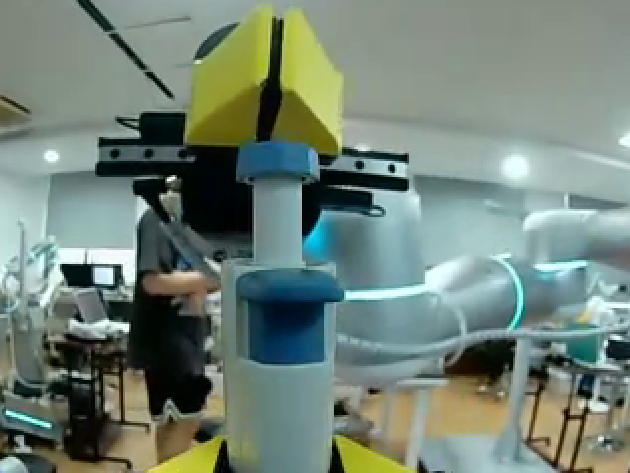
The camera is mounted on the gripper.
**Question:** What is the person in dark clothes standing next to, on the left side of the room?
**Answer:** The person is standing next to a dark table with equipment on it.

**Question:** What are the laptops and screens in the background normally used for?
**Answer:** They are normally used for viewing information and working with computer programs.

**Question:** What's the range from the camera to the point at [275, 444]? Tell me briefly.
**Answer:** 0.3 feet or so.

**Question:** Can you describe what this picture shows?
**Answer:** A clear and white cylinder with blue parts stands upright between yellow gripper pieces, with a large silver robot arm, a person in dark clothes and computer equipment in the room behind it.

